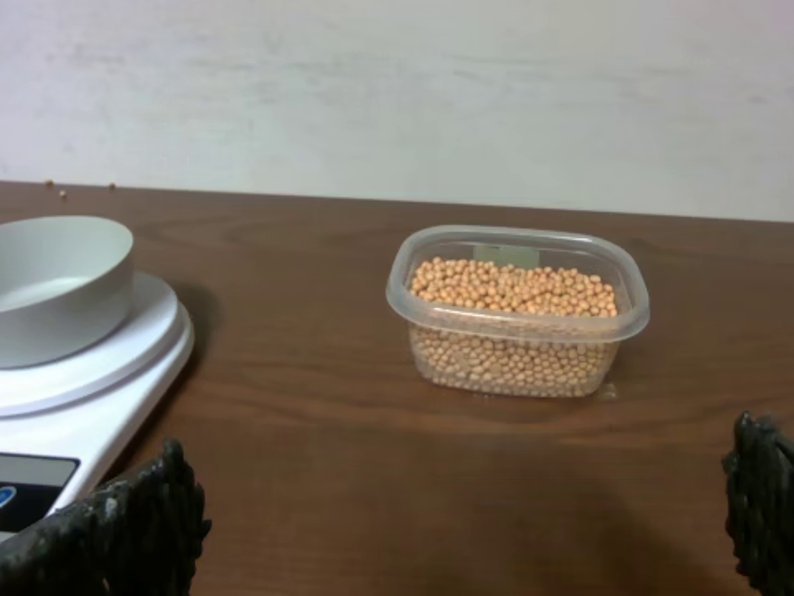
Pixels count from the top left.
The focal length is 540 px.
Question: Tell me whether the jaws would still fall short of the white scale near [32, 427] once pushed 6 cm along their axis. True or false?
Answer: True

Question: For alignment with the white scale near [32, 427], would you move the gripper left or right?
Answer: Left

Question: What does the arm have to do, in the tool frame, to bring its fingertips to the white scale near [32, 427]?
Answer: 22.2 cm left, then 11.0 cm down, then 15.5 cm forward

